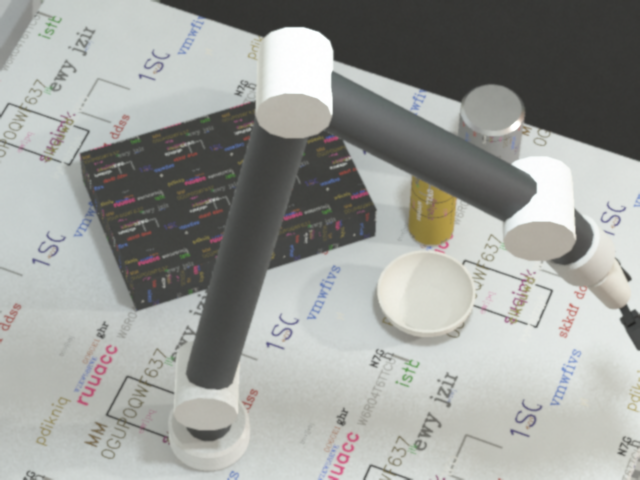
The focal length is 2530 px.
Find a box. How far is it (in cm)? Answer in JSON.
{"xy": [190, 194], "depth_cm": 289.5}
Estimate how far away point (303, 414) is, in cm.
279.6
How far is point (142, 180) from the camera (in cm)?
290.6
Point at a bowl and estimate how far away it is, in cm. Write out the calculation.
Position in the image: (426, 293)
Endpoints: (378, 293), (475, 293)
Span in pixels = 475 - 378 = 97 px
True span: about 10.9 cm
Depth = focal length * true span / span in pixels = 2530 * 10.9 / 97 = 284.3 cm
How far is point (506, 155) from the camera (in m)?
2.923
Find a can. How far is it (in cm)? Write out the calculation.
Position in the image: (493, 121)
Endpoints: (459, 118), (522, 126)
Span in pixels = sqrt((522 - 459)^2 + (126 - 118)^2) = 64 px
True span: about 7.2 cm
Depth = focal length * true span / span in pixels = 2530 * 7.2 / 64 = 284.6 cm
